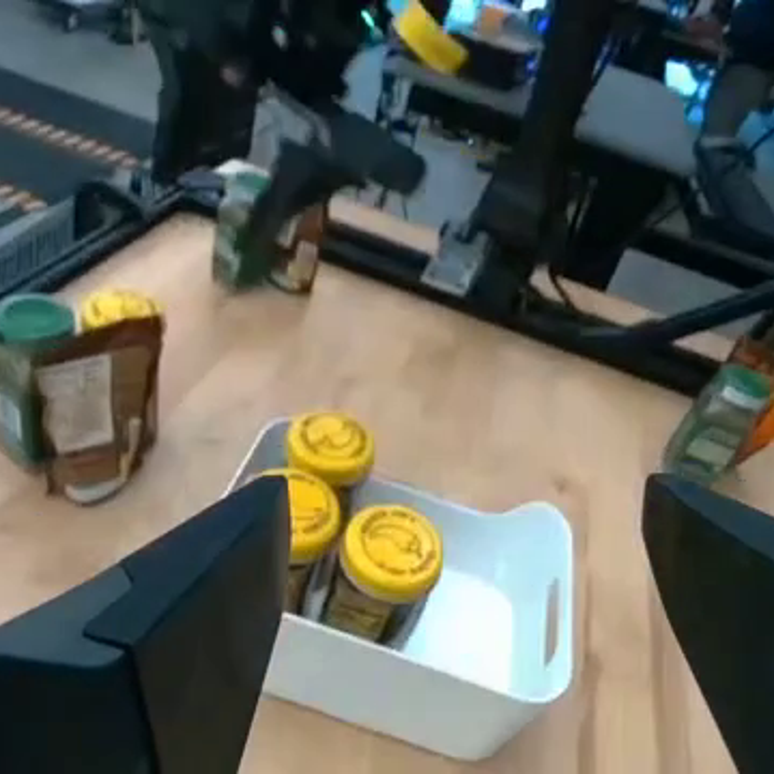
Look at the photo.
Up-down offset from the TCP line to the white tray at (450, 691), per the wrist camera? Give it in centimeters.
down 18.7 cm
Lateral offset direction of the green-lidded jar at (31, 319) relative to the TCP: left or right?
left
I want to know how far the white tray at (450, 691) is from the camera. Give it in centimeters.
about 32.6 cm
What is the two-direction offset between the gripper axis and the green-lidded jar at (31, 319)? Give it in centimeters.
left 22.2 cm, then down 4.0 cm
